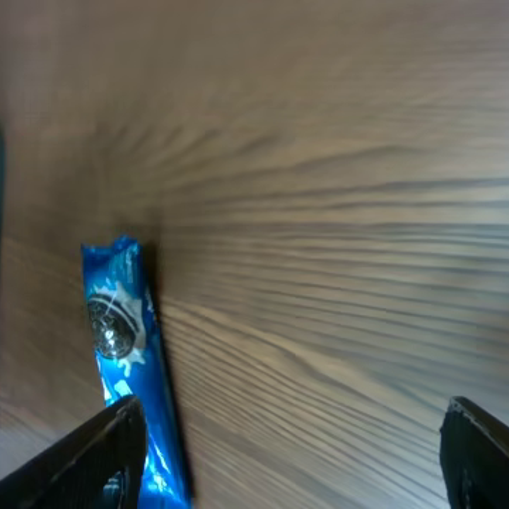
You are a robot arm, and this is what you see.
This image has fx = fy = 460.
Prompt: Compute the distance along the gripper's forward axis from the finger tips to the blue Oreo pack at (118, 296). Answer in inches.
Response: approx. 7.4 inches

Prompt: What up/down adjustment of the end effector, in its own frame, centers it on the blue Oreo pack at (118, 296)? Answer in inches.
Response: down by 3.1 inches

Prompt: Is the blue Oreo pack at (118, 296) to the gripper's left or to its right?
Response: left

